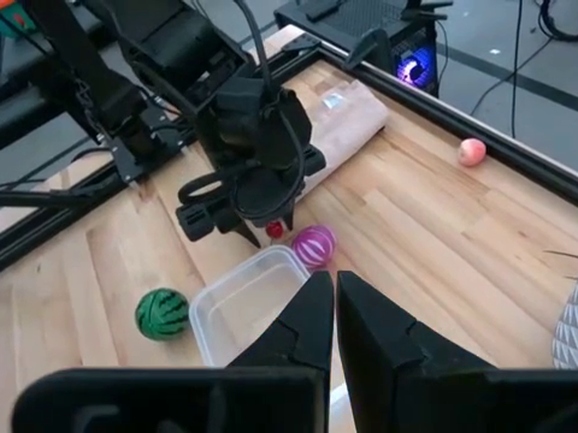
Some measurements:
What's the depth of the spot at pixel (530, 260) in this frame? around 39.3 centimeters
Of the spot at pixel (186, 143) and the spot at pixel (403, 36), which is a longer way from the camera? the spot at pixel (403, 36)
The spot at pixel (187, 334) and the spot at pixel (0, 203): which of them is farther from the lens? the spot at pixel (0, 203)
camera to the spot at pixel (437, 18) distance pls around 102.8 centimeters
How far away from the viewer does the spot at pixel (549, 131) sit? around 154.2 centimeters
